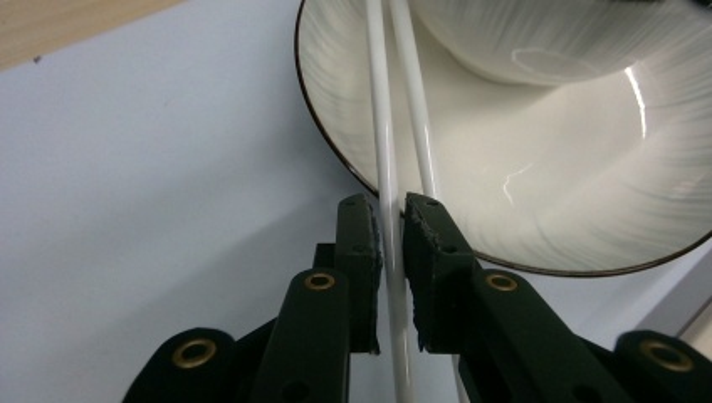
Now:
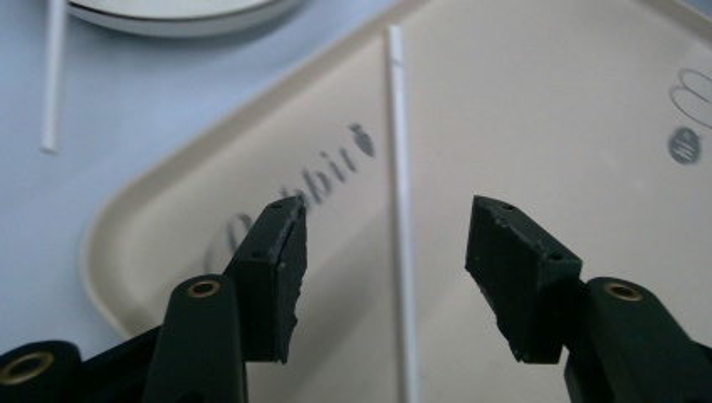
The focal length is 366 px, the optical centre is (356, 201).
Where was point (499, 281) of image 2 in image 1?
on the gripper
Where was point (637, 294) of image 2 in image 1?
on the gripper
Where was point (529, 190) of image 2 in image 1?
out of view
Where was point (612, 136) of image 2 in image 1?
out of view
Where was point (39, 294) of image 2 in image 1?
out of view
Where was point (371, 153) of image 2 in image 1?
out of view
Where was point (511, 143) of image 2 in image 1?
out of view
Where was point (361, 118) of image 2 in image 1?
out of view
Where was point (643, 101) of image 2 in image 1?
out of view
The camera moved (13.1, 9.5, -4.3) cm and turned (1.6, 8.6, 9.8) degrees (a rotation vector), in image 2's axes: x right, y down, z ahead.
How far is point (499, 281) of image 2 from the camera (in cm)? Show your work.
In image 1: it moves with the camera, so can't triangulate
Estimated depth ≈ 8.4 cm
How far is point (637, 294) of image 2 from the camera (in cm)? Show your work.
In image 1: it moves with the camera, so can't triangulate
Estimated depth ≈ 6.5 cm
